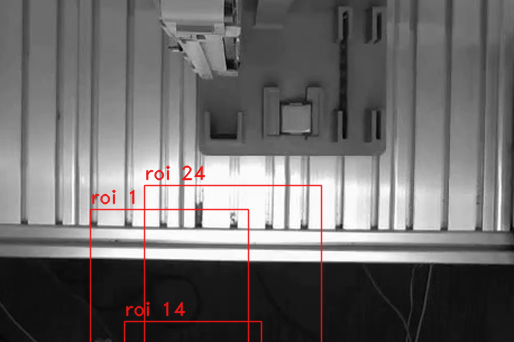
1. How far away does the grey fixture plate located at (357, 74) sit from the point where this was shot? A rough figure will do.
approximately 19 inches
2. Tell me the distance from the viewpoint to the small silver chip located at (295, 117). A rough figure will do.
approximately 19 inches
